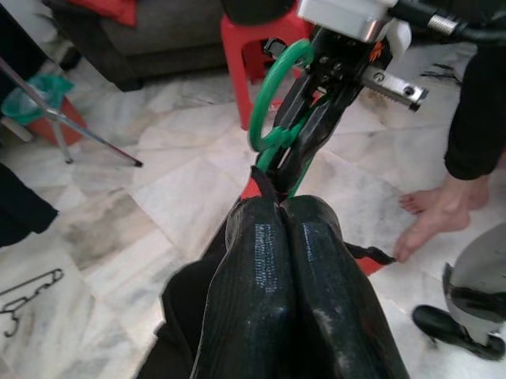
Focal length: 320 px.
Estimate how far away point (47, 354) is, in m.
0.978
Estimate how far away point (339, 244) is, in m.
0.069
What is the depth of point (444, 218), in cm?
75.1
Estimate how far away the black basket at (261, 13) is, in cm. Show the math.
Real size ≈ 19.3 cm
Opposite edges: (225, 13), (286, 13)
Size in the image = 286 - 225 = 61 px
Depth = focal length · real size / size in the image = 320 · 19.3 / 61 = 101.2 cm
